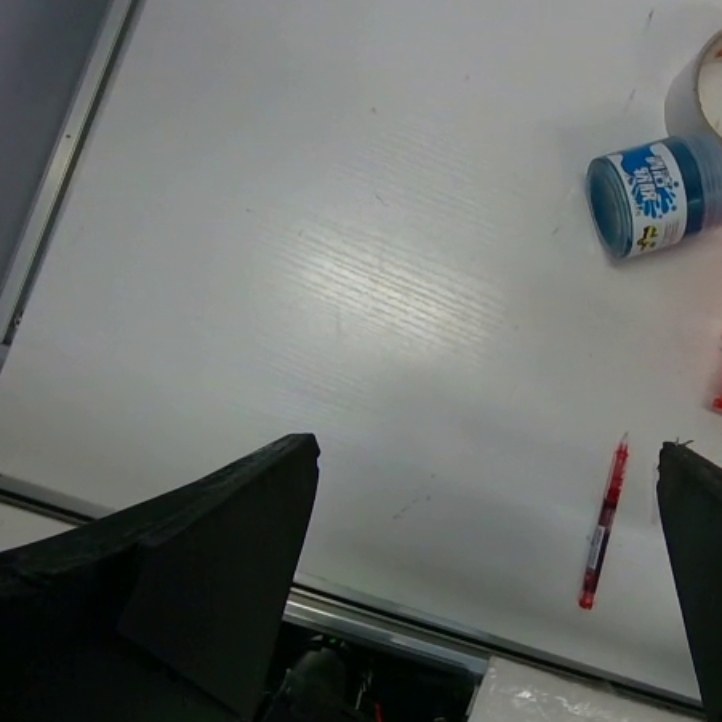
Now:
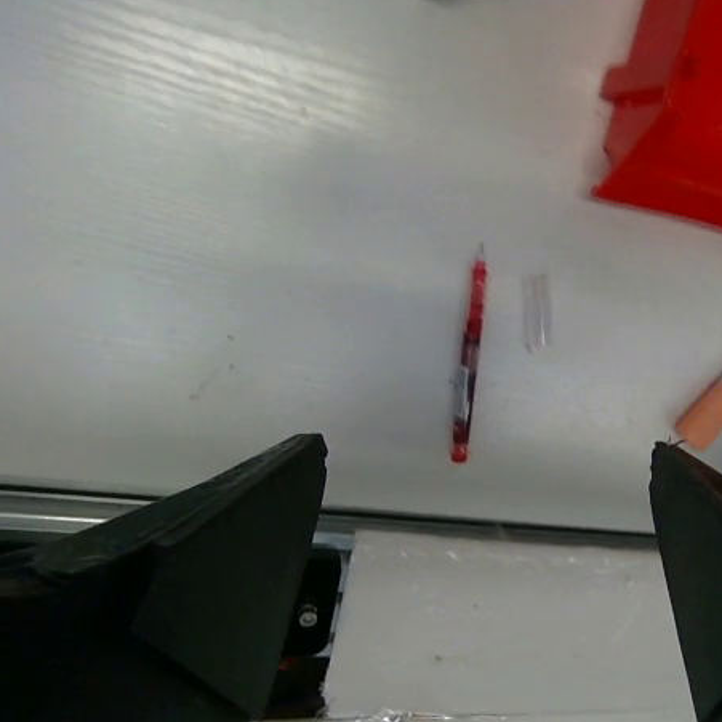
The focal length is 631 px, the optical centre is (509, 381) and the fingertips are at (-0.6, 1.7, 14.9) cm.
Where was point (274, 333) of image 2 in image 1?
[465, 477]
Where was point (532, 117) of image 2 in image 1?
[672, 347]
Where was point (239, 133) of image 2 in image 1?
[472, 336]
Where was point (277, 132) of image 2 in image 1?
[497, 337]
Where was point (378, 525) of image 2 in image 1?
[509, 657]
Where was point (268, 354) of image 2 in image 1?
[457, 492]
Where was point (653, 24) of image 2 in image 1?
out of view
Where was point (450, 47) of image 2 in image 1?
[620, 297]
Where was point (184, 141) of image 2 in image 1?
[438, 337]
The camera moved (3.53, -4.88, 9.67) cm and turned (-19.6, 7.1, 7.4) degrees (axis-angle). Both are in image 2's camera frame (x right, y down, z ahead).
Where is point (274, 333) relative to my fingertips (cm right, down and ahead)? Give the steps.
Match in image 1: (465, 477)
Lens distortion: small
With the camera's turn undone = (465, 477) rotated by (19.6, -7.1, -7.4) degrees = (383, 269)
Shift in x = 383 - 274 = 109 px
Pixels from centre = 383 - 509 = -126 px
Depth = (focal length * move right - pixels from centre * move ahead) / shift = (631 * 3.53 - (-126) * 9.67) / 109 = (2227.43 - (-1218.42)) / 109 = 3445.85 / 109 = 31.6 cm
Right of the camera = (x - centre x) * depth / focal length = (274 - 509) * 31.6 / 631 = -11.8 cm
Down from the camera = (y - centre y) * depth / focal length = (333 - 381) * 31.6 / 631 = -2.4 cm
Offset = (right, down, depth) - fingertips = (-11.8, -2.4, 31.6) - (-0.6, 1.7, 14.9) = (-11.2, -4.1, 16.7) cm
Between the fingers? no
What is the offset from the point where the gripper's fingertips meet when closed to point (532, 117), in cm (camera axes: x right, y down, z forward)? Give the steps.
Match in image 1: (672, 347)
Lens distortion: small
With the camera's turn undone = (672, 347) rotated by (19.6, -7.1, -7.4) degrees = (580, 104)
Shift in x = 580 - 532 = 48 px
Pixels from centre = 580 - 509 = 71 px
Depth = (focal length * move right - pixels from centre * move ahead) / shift = (631 * 3.53 - 71 * 9.67) / 48 = (2227.43 - 686.57) / 48 = 1540.86 / 48 = 32.1 cm
Right of the camera = (x - centre x) * depth / focal length = (532 - 509) * 32.1 / 631 = 1.2 cm
Down from the camera = (y - centre y) * depth / focal length = (117 - 381) * 32.1 / 631 = -13.4 cm
Offset = (right, down, depth) - fingertips = (1.2, -13.4, 32.1) - (-0.6, 1.7, 14.9) = (1.8, -15.1, 17.2) cm
Between the fingers? no
